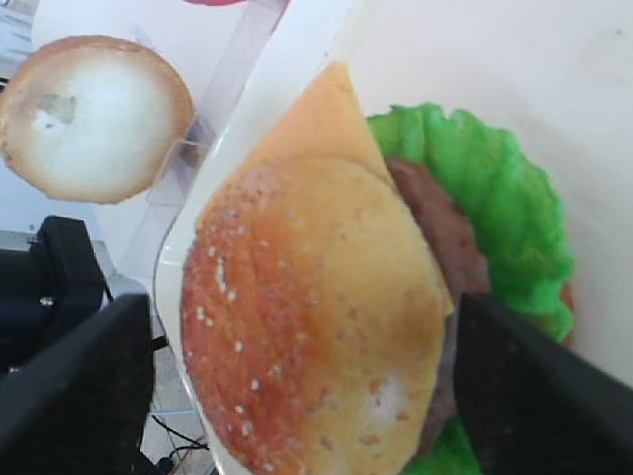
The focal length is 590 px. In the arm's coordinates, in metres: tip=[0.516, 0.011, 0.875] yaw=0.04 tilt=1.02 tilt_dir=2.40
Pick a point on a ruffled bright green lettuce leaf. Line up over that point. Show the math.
Ruffled bright green lettuce leaf: at (509, 199)
Going straight down, the gripper lands at: (364, 336)
Error right in the picture ≈ 0.016 m
Error up in the picture ≈ 0.037 m
Picture right, in the arm's axes = (cos(yaw), sin(yaw)) = (cos(0.04), sin(0.04)) = (0.999, 0.040)
Picture up, in the arm's axes = (-sin(yaw), cos(yaw)) = (-0.040, 0.999)
Move = error right * picture right + error up * picture up = 0.016 * (0.999, 0.040) + 0.037 * (-0.040, 0.999) = (0.015, 0.038) m
Target = tip + move = (0.516, 0.011) + (0.015, 0.038) = (0.531, 0.049) m
Distance to move = sqrt(0.015^2 + 0.038^2) = 0.041 m
Lined up before moving (within 0.02 m)? 0.041 >= 0.02, so no
